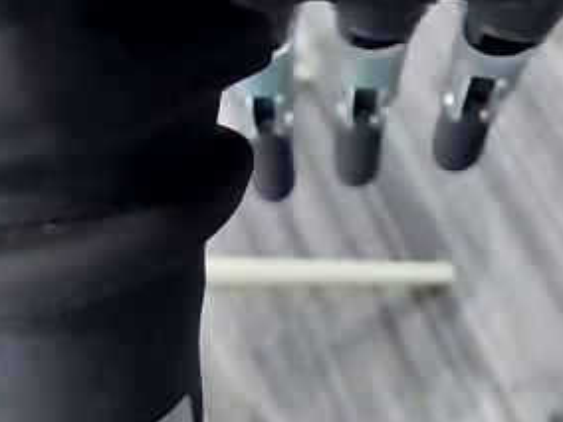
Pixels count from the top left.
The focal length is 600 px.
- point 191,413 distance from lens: 6.8 cm
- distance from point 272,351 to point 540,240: 50.3 cm
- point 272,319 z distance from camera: 97.9 cm
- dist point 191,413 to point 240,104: 9.9 cm
